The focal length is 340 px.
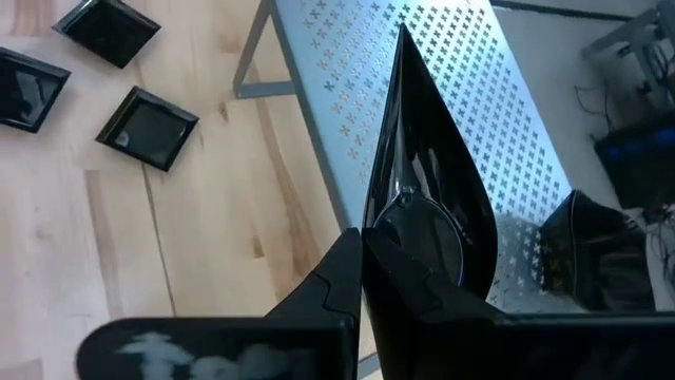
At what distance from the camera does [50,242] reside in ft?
0.870

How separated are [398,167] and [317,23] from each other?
16.7 centimetres

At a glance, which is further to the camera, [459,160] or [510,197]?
[510,197]

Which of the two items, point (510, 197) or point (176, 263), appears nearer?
point (510, 197)

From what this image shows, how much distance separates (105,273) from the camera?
0.275 metres

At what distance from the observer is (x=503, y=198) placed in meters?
0.269

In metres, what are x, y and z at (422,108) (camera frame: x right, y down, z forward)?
(0.029, -0.027, 0.114)

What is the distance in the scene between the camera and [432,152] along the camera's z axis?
0.379ft

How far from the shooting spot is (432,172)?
11.5cm

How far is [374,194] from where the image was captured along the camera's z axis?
111mm

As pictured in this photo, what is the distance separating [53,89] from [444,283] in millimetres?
350

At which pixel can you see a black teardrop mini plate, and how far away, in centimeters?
(423, 137), 11.5 centimeters

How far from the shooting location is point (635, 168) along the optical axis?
200.9cm

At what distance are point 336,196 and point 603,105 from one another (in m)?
2.878

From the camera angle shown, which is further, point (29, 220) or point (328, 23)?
point (29, 220)

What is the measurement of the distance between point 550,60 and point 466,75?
2.414 m

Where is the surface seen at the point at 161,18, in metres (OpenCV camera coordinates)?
(-0.179, -0.176, 0.352)

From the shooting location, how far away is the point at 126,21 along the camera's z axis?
324 mm
